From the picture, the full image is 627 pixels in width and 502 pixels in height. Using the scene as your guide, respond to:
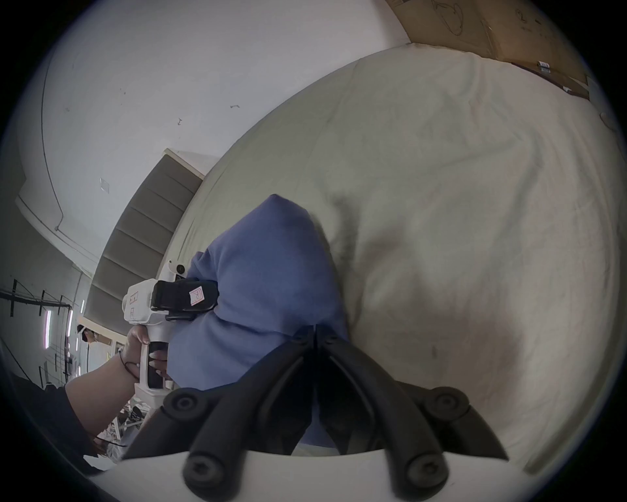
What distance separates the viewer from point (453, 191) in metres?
0.09

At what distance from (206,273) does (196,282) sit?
0.02 metres

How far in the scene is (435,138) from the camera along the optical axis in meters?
0.11

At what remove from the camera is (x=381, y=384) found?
5.3cm

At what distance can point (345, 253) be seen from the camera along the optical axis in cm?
12.3

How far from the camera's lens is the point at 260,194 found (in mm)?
242

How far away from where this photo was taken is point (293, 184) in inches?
7.90

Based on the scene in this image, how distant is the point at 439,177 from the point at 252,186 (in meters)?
0.26

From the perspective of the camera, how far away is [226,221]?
279mm

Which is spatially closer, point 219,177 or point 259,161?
point 259,161

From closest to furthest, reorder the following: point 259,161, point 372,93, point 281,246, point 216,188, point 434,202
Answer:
point 434,202 → point 281,246 → point 372,93 → point 259,161 → point 216,188

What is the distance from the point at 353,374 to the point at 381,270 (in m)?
0.06

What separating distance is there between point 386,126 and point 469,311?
7.21 inches

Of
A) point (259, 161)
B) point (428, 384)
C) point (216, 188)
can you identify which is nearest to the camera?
point (428, 384)

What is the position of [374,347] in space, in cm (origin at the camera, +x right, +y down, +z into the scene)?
(3.3, 5.2, 8.8)

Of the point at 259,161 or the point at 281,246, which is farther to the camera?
the point at 259,161

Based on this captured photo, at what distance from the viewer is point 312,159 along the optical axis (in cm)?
20.3

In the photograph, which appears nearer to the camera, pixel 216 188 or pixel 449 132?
pixel 449 132

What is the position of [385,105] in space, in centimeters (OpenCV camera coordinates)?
(9.2, -18.7, 17.7)

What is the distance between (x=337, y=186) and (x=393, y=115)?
11.6cm

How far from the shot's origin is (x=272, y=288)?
0.420ft

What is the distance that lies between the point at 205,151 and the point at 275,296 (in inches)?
51.54

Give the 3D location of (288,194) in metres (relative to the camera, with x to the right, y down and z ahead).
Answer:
(-0.028, -0.062, 0.196)
